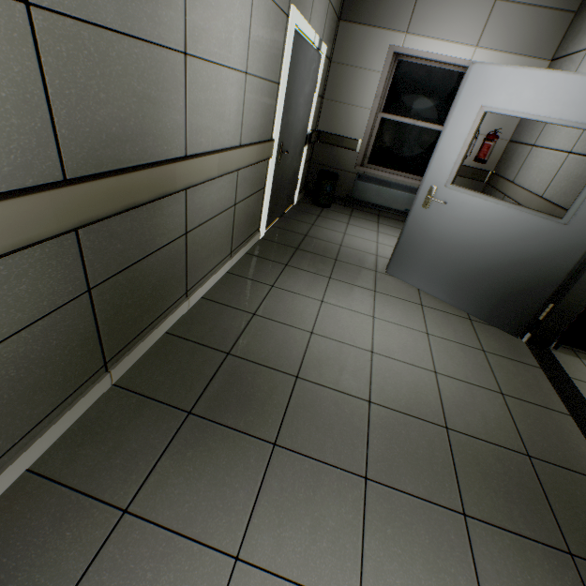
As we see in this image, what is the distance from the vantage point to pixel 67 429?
1.46 meters

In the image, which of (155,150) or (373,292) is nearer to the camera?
(155,150)

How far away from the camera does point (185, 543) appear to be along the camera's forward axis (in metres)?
1.19

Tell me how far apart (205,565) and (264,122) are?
124 inches

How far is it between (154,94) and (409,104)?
4853 mm

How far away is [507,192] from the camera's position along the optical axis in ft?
13.5

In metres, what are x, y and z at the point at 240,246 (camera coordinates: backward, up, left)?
(-3.21, 0.50, 0.56)

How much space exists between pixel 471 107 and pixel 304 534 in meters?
3.30

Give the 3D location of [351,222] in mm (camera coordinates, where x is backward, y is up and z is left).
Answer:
(-5030, 1174, -972)

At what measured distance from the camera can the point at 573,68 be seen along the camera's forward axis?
3.58 m

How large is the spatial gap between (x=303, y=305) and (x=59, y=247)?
1894mm

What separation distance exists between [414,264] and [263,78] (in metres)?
2.32

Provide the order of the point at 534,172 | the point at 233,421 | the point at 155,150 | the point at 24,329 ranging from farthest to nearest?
the point at 534,172 > the point at 233,421 > the point at 155,150 > the point at 24,329

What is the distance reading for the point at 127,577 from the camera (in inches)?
42.5

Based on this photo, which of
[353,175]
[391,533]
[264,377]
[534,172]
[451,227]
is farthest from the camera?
[353,175]

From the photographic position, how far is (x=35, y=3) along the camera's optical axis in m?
0.87

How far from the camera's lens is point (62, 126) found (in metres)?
1.04

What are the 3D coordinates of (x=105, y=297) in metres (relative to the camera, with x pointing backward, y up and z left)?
(-1.48, -0.02, 0.93)

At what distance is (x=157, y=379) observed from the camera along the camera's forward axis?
1797 mm

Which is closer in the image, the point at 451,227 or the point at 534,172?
the point at 451,227

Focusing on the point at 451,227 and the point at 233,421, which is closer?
the point at 233,421

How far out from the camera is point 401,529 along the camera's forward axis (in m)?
1.38

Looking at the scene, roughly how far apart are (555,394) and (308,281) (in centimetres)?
225
